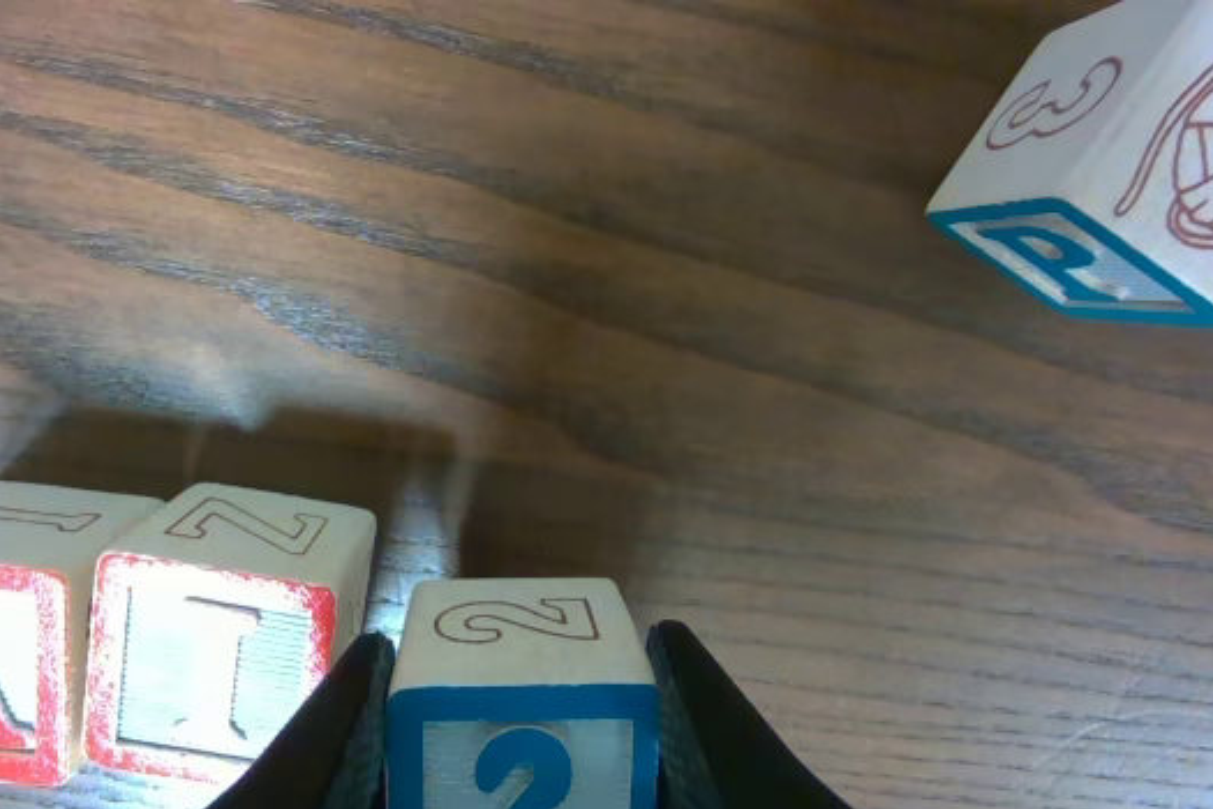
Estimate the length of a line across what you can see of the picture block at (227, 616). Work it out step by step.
True size ≈ 3.9 cm
Endpoints: (204, 779), (245, 491)
Apparent size = sqrt((245 - 204)^2 + (779 - 491)^2) = 291 px
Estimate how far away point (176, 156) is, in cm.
11.0
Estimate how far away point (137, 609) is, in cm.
9.0
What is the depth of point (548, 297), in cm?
11.5
